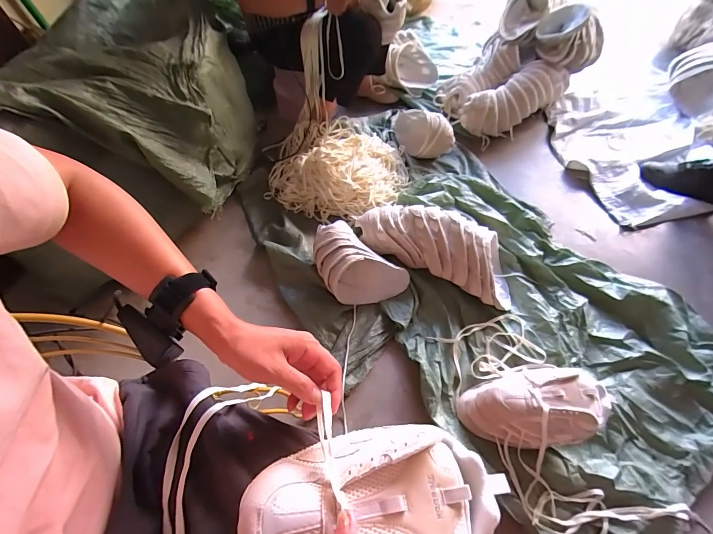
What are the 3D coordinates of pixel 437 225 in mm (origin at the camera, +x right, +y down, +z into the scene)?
(217, -112, 912)

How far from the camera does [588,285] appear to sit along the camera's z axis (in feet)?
3.028

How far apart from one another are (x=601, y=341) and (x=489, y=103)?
2.787 ft

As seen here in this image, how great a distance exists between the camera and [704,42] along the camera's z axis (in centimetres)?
138.6

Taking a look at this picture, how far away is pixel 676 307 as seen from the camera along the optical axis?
34.06 inches

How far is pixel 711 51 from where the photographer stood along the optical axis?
1.268 metres

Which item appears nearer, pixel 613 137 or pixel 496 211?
pixel 496 211

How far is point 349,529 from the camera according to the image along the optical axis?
0.252 m

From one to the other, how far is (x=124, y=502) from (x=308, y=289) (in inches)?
26.24

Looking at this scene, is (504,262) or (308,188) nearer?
(504,262)

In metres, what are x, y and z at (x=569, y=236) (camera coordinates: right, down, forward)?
(0.678, -0.096, 1.076)

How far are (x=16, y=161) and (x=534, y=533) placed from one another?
939mm

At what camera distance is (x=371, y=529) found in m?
0.285

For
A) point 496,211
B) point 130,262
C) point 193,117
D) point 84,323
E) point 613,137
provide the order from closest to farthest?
point 130,262, point 84,323, point 193,117, point 496,211, point 613,137

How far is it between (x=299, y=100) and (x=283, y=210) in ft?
1.493

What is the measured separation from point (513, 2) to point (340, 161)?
33.10 inches

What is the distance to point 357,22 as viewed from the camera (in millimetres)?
1012

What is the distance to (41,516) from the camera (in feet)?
0.880

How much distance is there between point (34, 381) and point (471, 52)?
1.844m

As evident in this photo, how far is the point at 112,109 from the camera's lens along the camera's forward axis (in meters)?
0.720

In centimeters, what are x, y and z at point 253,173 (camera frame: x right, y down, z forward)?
(-36.1, -32.8, 118.7)

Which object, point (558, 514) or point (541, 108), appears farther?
point (541, 108)

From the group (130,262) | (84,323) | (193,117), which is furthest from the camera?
(193,117)
